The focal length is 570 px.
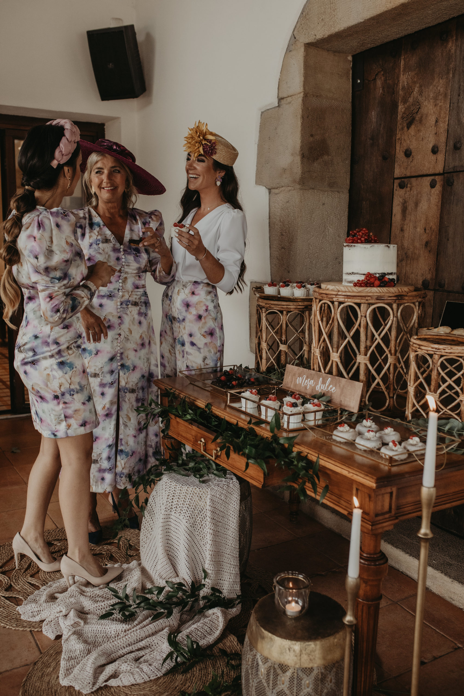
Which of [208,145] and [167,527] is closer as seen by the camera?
[167,527]

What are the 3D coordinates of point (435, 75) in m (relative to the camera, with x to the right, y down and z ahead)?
(0.81, -1.08, 2.27)

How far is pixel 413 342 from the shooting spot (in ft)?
5.53

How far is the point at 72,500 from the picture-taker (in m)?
2.07

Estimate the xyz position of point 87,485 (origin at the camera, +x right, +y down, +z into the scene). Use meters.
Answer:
(-0.54, 0.51, 2.12)

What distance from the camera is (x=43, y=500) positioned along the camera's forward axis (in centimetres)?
220

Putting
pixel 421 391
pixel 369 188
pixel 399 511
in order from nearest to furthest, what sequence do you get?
pixel 399 511 → pixel 421 391 → pixel 369 188

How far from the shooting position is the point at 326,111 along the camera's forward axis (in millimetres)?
2650

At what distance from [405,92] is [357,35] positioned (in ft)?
1.04

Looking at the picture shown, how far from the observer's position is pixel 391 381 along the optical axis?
1.93 metres

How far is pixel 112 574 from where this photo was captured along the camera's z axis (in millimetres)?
2100

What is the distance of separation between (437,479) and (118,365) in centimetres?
145

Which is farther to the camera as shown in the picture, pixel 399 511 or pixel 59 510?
pixel 59 510

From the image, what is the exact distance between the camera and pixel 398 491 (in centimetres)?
135

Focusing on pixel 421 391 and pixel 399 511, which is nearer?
pixel 399 511

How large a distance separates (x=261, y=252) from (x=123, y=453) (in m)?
1.28

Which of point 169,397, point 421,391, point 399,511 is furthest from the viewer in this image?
point 169,397

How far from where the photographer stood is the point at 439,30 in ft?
7.32

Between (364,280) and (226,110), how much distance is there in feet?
5.89

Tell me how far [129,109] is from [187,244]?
103 inches

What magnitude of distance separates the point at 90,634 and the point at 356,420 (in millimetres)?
1060

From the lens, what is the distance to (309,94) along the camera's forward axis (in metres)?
2.60

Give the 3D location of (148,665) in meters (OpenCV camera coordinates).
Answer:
(-0.24, 0.91, 1.64)
